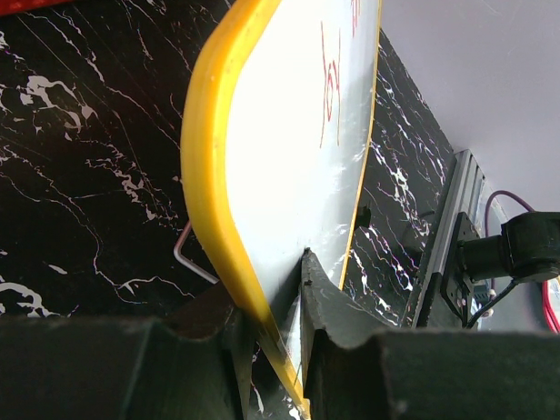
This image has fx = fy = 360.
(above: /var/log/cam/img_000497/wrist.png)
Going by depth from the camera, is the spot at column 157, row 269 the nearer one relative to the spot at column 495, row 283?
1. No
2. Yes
2
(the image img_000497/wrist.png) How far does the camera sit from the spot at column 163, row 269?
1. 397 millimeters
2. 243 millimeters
2
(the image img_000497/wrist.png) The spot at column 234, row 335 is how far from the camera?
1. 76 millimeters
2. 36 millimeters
1
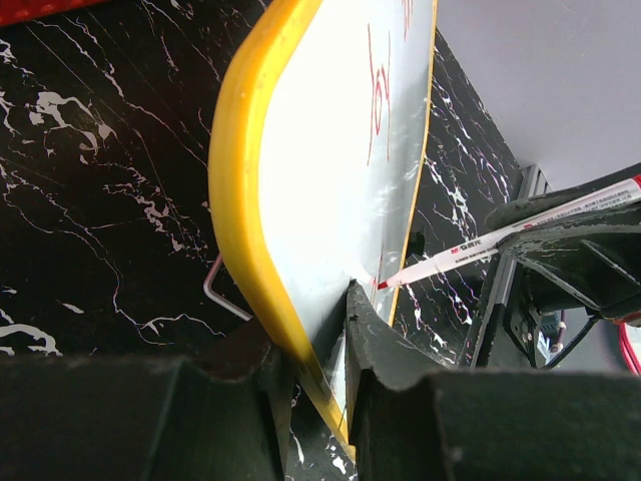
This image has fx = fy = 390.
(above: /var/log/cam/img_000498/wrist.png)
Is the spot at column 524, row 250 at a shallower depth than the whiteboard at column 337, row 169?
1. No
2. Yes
1
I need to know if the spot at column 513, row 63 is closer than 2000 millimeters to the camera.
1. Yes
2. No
1
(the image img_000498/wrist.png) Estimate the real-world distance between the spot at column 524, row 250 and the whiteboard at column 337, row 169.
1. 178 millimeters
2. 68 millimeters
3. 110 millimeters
3
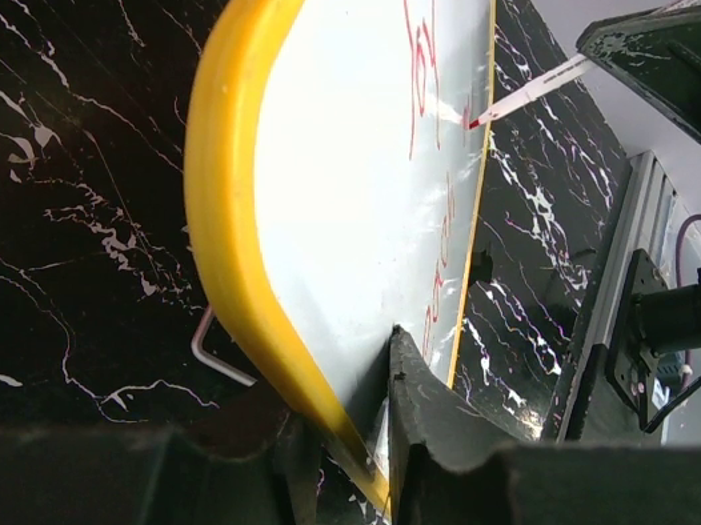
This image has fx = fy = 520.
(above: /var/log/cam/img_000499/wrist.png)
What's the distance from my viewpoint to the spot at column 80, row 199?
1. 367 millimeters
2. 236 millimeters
2
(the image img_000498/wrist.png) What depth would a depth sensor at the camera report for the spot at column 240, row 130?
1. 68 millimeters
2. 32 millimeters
1
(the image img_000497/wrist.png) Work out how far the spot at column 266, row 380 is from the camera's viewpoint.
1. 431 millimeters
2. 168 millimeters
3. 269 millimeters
3
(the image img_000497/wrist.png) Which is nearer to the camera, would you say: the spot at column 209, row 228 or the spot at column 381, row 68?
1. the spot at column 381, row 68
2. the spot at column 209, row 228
2
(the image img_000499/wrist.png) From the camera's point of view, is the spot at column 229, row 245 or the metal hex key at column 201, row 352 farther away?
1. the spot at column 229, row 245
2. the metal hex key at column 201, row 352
2
